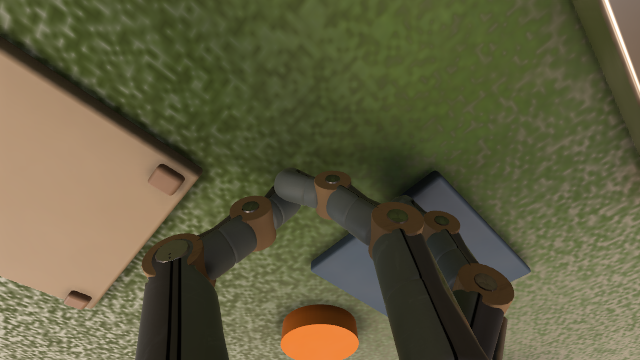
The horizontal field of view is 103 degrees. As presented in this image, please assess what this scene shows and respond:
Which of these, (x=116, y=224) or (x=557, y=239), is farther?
(x=557, y=239)

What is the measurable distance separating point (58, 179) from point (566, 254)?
0.276 meters

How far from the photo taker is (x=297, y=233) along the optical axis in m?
0.146

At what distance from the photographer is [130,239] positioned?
136 mm

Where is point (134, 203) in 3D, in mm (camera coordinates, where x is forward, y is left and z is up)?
(124, 89, -11)

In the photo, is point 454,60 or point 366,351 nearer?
point 454,60

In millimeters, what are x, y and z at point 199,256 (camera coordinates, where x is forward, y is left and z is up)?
(77, 36, -23)

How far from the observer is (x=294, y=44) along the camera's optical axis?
0.096 metres

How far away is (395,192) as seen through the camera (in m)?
0.132

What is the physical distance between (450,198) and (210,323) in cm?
11.2

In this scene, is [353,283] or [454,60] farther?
[353,283]

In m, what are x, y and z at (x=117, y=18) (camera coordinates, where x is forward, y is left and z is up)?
(0.090, 0.071, 0.056)

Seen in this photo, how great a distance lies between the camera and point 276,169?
0.407 ft

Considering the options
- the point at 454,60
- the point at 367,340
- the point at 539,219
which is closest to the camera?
the point at 454,60

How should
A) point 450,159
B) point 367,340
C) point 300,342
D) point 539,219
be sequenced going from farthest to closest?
point 367,340
point 300,342
point 539,219
point 450,159

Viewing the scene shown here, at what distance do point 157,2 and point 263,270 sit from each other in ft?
0.461

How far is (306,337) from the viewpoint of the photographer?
180mm

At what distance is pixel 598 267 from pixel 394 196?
152 millimetres

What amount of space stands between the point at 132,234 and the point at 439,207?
0.157 metres

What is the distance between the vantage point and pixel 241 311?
0.186 metres

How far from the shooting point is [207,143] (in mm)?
116

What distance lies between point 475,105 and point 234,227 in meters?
0.108

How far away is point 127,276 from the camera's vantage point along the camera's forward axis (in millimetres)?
164
